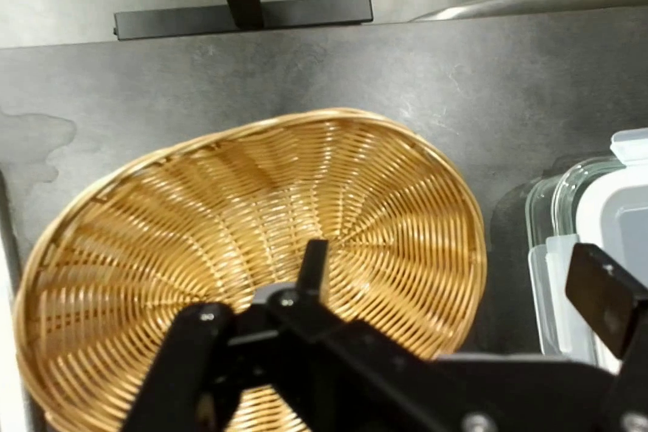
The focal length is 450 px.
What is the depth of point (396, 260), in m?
0.278
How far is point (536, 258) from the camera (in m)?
0.247
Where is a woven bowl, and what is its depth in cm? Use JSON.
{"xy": [186, 232], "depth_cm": 25.8}
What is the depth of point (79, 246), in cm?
21.5
